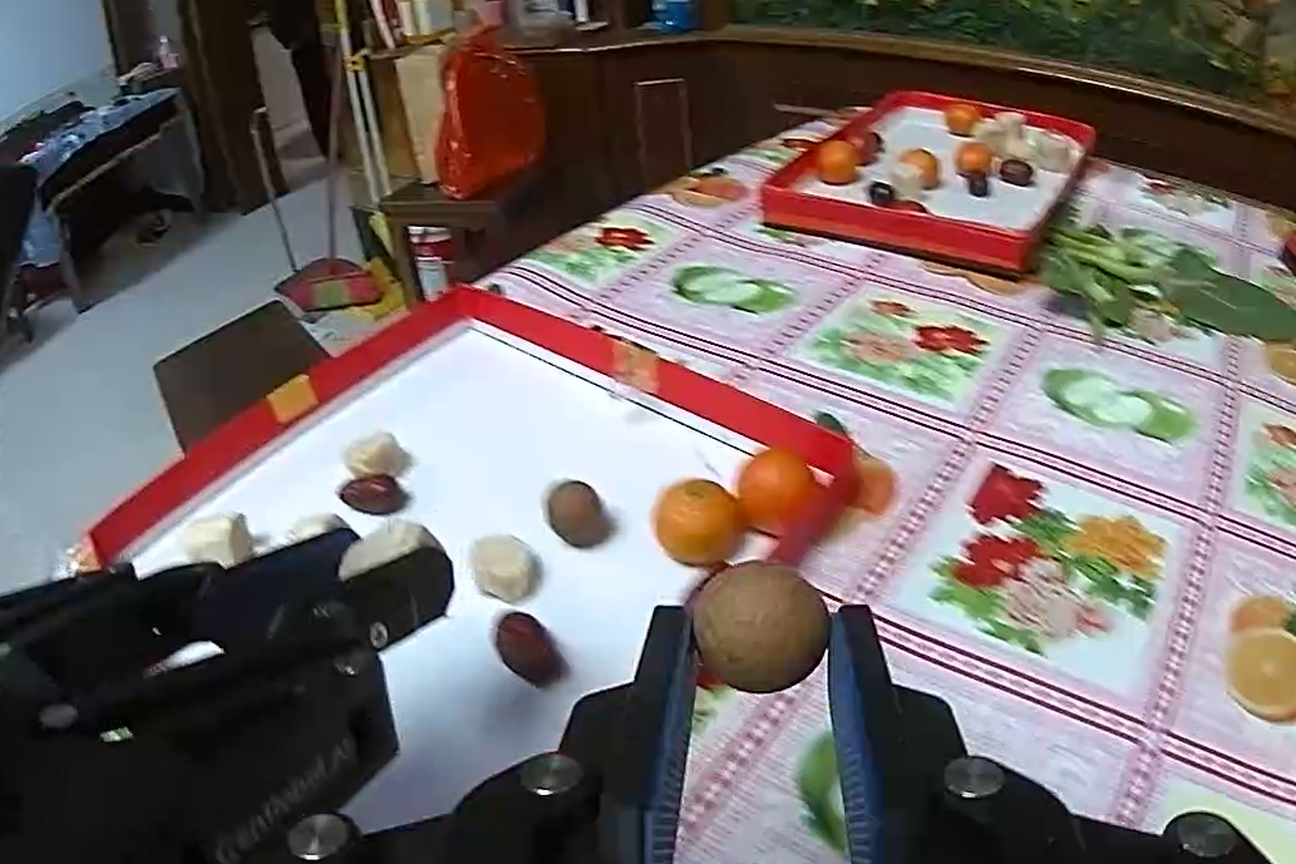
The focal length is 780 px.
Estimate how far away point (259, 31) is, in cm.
278.9
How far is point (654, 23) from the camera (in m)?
1.41
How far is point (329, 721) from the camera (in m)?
0.10
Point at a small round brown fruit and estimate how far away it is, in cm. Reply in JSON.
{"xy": [760, 620], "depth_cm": 11.1}
